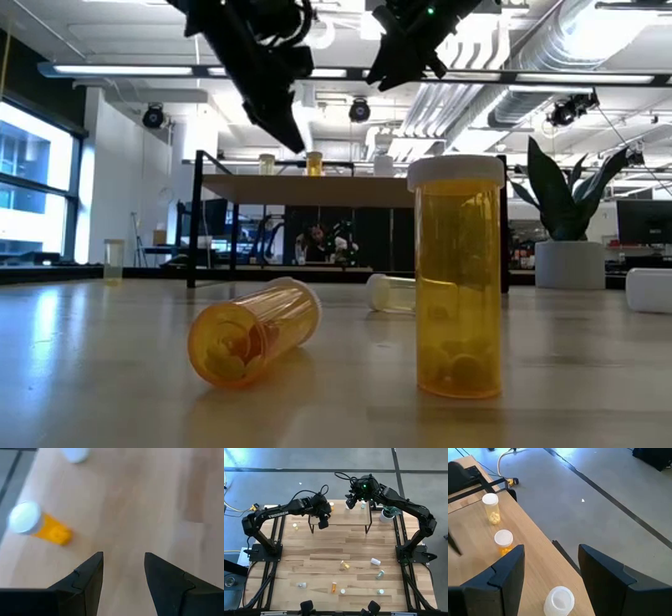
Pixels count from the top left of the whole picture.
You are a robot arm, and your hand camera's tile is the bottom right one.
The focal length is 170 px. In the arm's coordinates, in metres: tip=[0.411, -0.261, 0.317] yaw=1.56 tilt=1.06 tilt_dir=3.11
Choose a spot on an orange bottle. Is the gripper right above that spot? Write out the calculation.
Orange bottle: at (504, 540)
Spot straight below the gripper: (539, 612)
Offset right in the picture ≈ -0.059 m
Offset up in the picture ≈ 0.093 m
Picture right, in the arm's axes = (cos(yaw), sin(yaw)) = (cos(1.56), sin(1.56)) = (0.011, 1.000)
Picture up, in the arm's axes = (-sin(yaw), cos(yaw)) = (-1.000, 0.011)
Move = offset right × picture right + offset up × picture up = -0.059 × (0.011, 1.000) + 0.093 × (-1.000, 0.011) = (-0.094, -0.058) m
New position = tip + move = (0.411, -0.261) + (-0.094, -0.058) = (0.317, -0.319) m
Length of the move = √((-0.094)² + (-0.058)²) = 0.110 m
Lined up (within 0.02 m)? 0.110 ≥ 0.02, so no
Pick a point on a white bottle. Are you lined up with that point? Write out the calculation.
White bottle: at (560, 601)
Spot straight below the gripper: (539, 612)
Offset right in the picture ≈ 0.021 m
Offset up in the picture ≈ -0.001 m
Picture right, in the arm's axes = (cos(yaw), sin(yaw)) = (cos(1.56), sin(1.56)) = (0.011, 1.000)
Picture up, in the arm's axes = (-sin(yaw), cos(yaw)) = (-1.000, 0.011)
Move = offset right × picture right + offset up × picture up = 0.021 × (0.011, 1.000) + (-0.001) × (-1.000, 0.011) = (0.001, 0.021) m
New position = tip + move = (0.411, -0.261) + (0.001, 0.021) = (0.412, -0.240) m
Length of the move = √(0.001² + 0.021²) = 0.021 m
Lined up (within 0.02 m)? 0.021 ≥ 0.02, so no
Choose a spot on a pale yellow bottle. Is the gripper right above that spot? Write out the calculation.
Pale yellow bottle: at (491, 506)
Spot straight below the gripper: (539, 612)
Offset right in the picture ≈ -0.087 m
Offset up in the picture ≈ 0.150 m
Picture right, in the arm's axes = (cos(yaw), sin(yaw)) = (cos(1.56), sin(1.56)) = (0.011, 1.000)
Picture up, in the arm's axes = (-sin(yaw), cos(yaw)) = (-1.000, 0.011)
Move = offset right × picture right + offset up × picture up = -0.087 × (0.011, 1.000) + 0.150 × (-1.000, 0.011) = (-0.151, -0.085) m
New position = tip + move = (0.411, -0.261) + (-0.151, -0.085) = (0.260, -0.346) m
Length of the move = √((-0.151)² + (-0.085)²) = 0.173 m
Lined up (within 0.02 m)? 0.173 ≥ 0.02, so no
